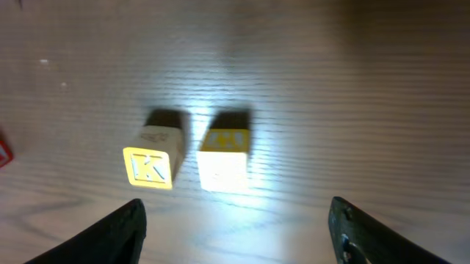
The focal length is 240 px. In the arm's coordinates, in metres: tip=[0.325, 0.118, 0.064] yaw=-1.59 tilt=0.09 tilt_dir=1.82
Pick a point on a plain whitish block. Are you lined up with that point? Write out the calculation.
Plain whitish block: at (222, 153)
Spot straight below the gripper: (240, 153)
Offset right in the picture ≈ -0.010 m
Offset up in the picture ≈ 0.000 m
Picture right, in the arm's axes = (cos(yaw), sin(yaw)) = (cos(-1.59), sin(-1.59)) = (-0.019, -1.000)
Picture up, in the arm's axes = (-sin(yaw), cos(yaw)) = (1.000, -0.019)
Move = offset right · picture right + offset up · picture up = -0.010 · (-0.019, -1.000) + 0.000 · (1.000, -0.019) = (0.000, 0.010) m
Goal = tip + move = (0.325, 0.118) + (0.000, 0.010) = (0.325, 0.128) m
Length of the move = √(0.000² + 0.010²) = 0.010 m
Lined up (within 0.02 m)? 0.010 < 0.02, so yes
